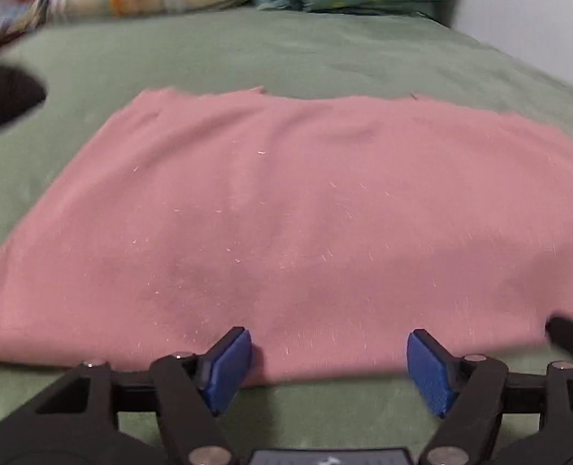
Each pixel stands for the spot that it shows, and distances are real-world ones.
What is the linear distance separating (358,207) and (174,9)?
3.798 feet

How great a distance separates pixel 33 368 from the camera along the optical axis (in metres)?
0.165

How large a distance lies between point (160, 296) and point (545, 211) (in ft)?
0.787

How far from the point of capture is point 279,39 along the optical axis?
2.332ft

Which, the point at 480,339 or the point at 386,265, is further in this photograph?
the point at 386,265

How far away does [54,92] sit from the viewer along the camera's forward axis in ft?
1.591

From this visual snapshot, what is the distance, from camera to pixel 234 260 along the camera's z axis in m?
0.199

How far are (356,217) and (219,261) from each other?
78 millimetres

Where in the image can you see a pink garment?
[310, 218]

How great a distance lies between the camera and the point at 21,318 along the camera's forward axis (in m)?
0.167

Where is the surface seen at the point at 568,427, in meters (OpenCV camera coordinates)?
(0.052, 0.037, 0.056)

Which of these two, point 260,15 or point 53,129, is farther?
point 260,15

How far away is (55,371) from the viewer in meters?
0.164

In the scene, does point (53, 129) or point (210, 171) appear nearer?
point (210, 171)

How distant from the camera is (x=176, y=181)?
0.810 feet

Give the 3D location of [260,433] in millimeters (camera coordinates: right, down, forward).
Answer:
(-12, 77, 143)

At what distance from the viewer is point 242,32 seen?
0.762 m

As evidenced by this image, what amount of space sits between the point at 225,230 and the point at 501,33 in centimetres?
116.6
